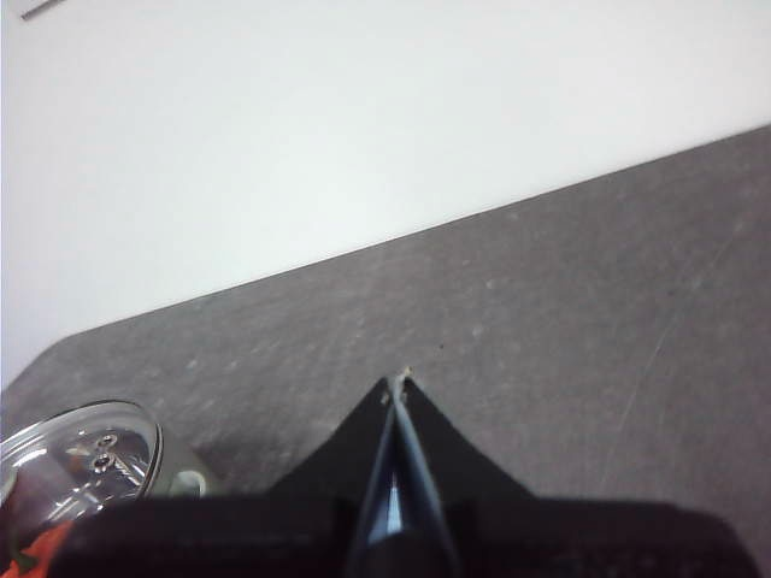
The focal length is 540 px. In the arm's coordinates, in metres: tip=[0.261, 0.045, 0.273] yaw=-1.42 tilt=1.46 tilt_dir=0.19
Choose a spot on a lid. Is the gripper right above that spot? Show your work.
Lid: pixel (78, 455)
Spot straight below the gripper: below the picture
Offset right in the picture ≈ -0.331 m
Offset up in the picture ≈ 0.232 m
Picture right, in the arm's axes = (cos(yaw), sin(yaw)) = (cos(-1.42), sin(-1.42)) = (0.150, -0.989)
Picture up, in the arm's axes = (-sin(yaw), cos(yaw)) = (0.989, 0.150)
Move = offset right * picture right + offset up * picture up = -0.331 * (0.150, -0.989) + 0.232 * (0.989, 0.150) = (0.180, 0.362) m
Goal = tip + move = (0.261, 0.045) + (0.180, 0.362) = (0.441, 0.407) m
Distance to move = sqrt(0.180^2 + 0.362^2) = 0.404 m
Lined up (within 0.02 m)? 0.404 >= 0.02, so no
